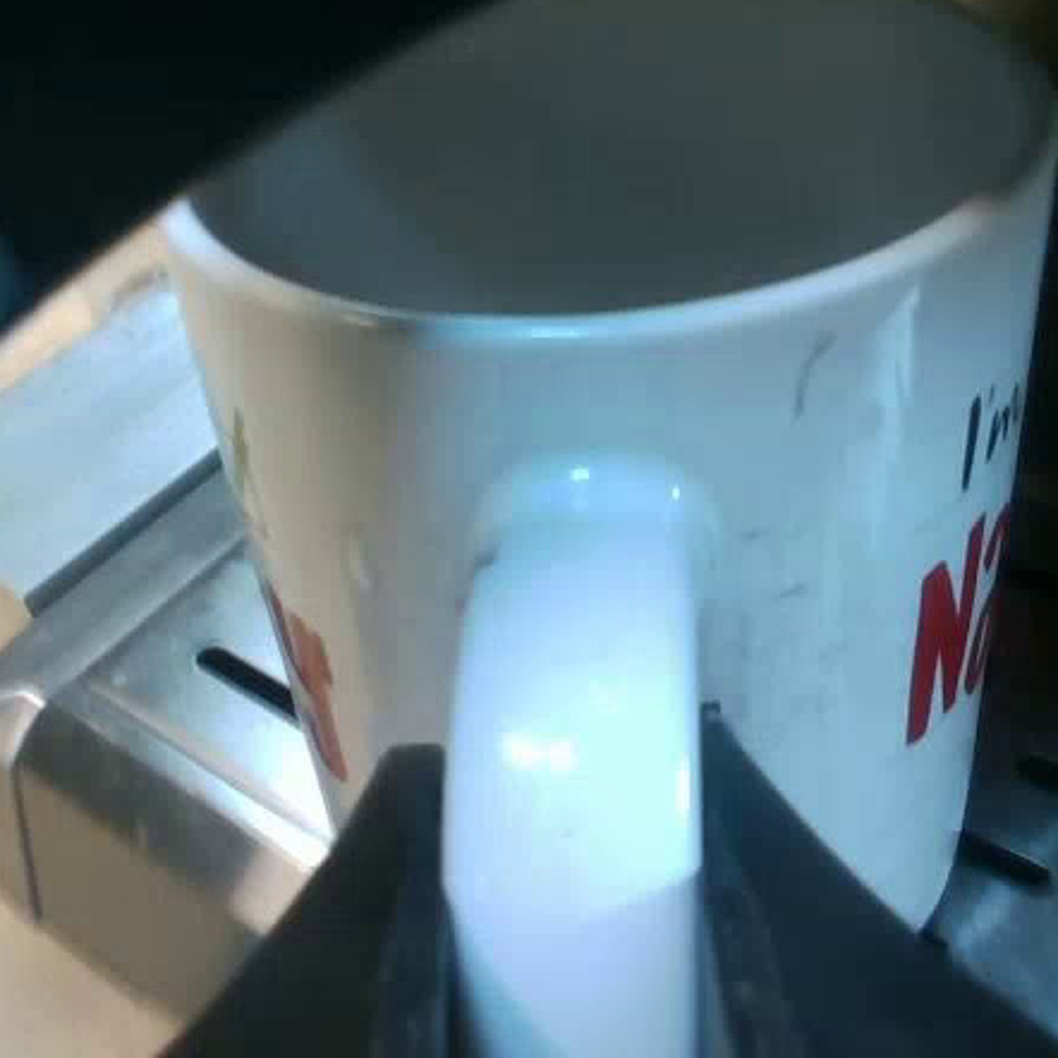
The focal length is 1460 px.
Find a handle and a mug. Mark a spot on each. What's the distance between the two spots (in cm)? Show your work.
Handle: at (573, 740), depth: about 9.2 cm
Mug: at (611, 329), depth: about 11.1 cm
Difference across the image: about 2.8 cm
Depth difference = 11.1 - 9.2 = 1.9 cm
Distance = sqrt(difference across the image^2 + depth difference^2) = sqrt(2.8^2 + 1.9^2) = 3.4 cm
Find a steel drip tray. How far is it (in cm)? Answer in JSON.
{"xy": [154, 824], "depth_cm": 20.7}
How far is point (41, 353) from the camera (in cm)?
37.3
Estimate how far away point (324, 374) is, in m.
0.12
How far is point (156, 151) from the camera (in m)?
0.08
